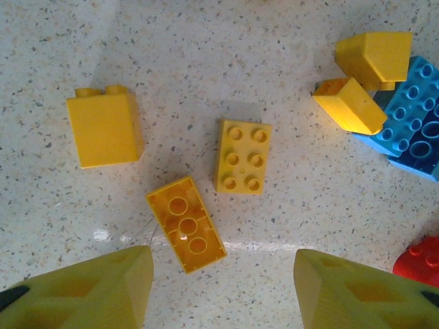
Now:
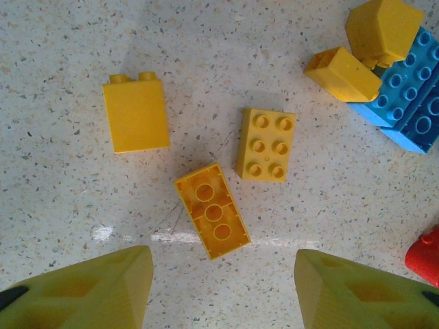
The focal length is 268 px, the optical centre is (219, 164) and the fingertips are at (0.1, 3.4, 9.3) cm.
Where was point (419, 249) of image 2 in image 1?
[407, 260]
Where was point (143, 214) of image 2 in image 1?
[118, 226]
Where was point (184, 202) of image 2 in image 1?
[157, 216]
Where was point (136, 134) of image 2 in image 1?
[103, 149]
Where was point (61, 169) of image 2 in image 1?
[33, 182]
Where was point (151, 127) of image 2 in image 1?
[118, 142]
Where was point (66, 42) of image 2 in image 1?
[34, 54]
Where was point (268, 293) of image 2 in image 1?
[250, 305]
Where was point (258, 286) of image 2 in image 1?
[240, 298]
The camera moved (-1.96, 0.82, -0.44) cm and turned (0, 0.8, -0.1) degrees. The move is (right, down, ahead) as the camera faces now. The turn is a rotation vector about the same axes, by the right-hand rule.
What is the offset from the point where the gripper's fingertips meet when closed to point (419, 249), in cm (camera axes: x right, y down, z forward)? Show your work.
In image 1: (407, 260)
Lens distortion: small
With the camera's turn undone = (407, 260) rotated by (0, -0.8, 0.1) degrees = (401, 259)
Shift in x = 401 - 419 = -18 px
Pixels from centre = 401 - 219 = 182 px
Depth = (focal length × move right - pixels from centre × move ahead) / shift = (268 × (-1.96) - 182 × (-0.44)) / (-18) = (-525.28 - (-80.08)) / (-18) = -445.2 / (-18) = 24.7 cm
Right of the camera ≈ 18.7 cm
Down from the camera ≈ 8.0 cm
Offset = (right, down, depth) - fingertips = (18.7, 8.0, 24.7) - (0.1, 3.4, 9.3) = (18.6, 4.6, 15.4) cm
Would closing now pinch that exact spot? no
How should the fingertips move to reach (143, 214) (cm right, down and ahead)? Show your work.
In image 1: (118, 226)
Lens distortion: small
With the camera's turn undone = (118, 226) rotated by (0, -0.8, 0.1) degrees = (114, 226)
Shift in x = 114 - 143 = -29 px
Pixels from centre = 114 - 219 = -105 px
Depth = (focal length × move right - pixels from centre × move ahead) / shift = (268 × (-1.96) - (-105) × (-0.44)) / (-29) = (-525.28 - 46.2) / (-29) = -571.48 / (-29) = 19.7 cm
Right of the camera = (x - centre x) × depth / focal length = (143 - 219) × 19.7 / 268 = -5.6 cm
Down from the camera = (y - centre y) × depth / focal length = (214 - 164) × 19.7 / 268 = 3.7 cm
Offset = (right, down, depth) - fingertips = (-5.6, 3.7, 19.7) - (0.1, 3.4, 9.3) = (-5.7, 0.3, 10.4) cm
Would closing now pinch that exact spot? no
